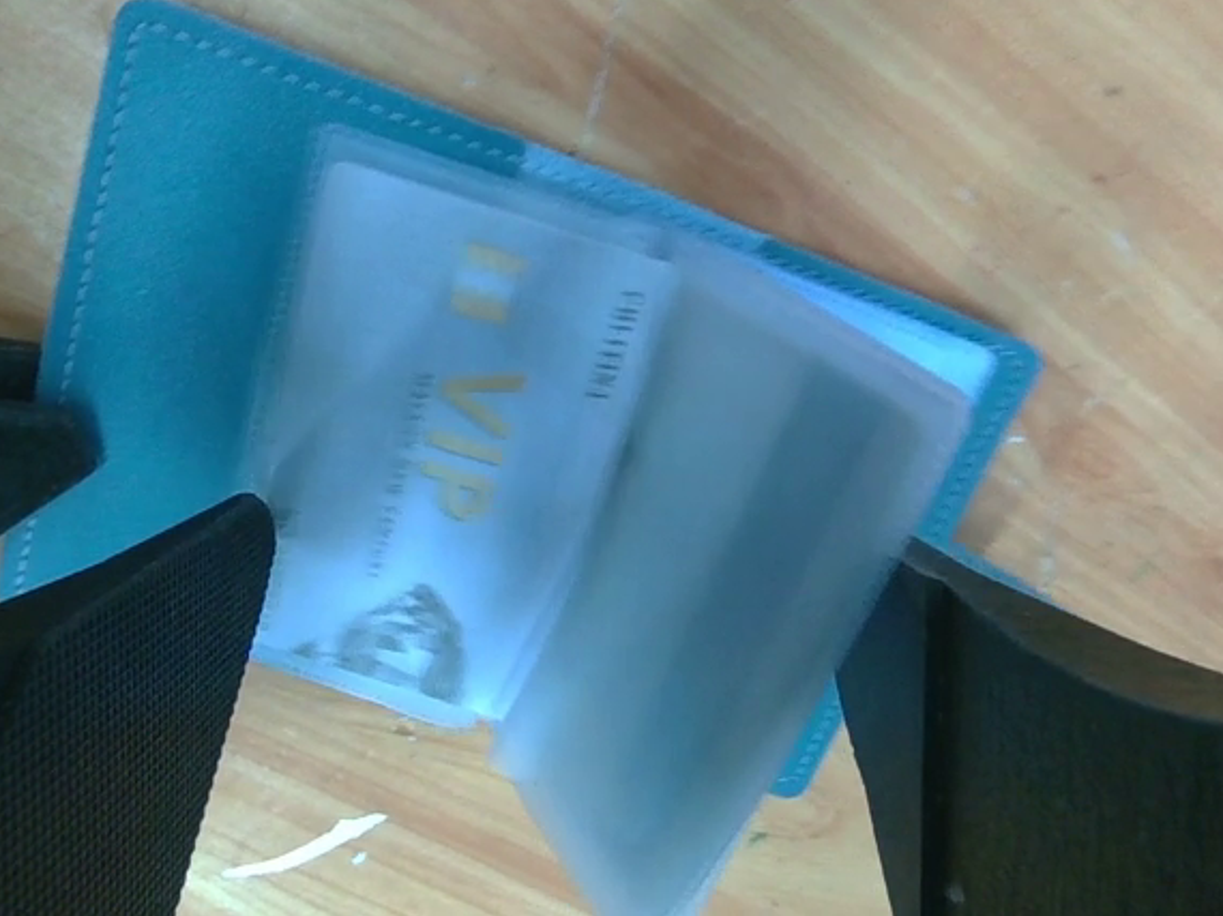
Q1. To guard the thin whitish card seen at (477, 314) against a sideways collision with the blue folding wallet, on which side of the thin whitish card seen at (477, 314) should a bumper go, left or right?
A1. left

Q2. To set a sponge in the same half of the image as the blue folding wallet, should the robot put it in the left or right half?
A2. left

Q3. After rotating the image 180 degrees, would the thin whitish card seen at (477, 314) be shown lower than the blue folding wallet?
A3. no

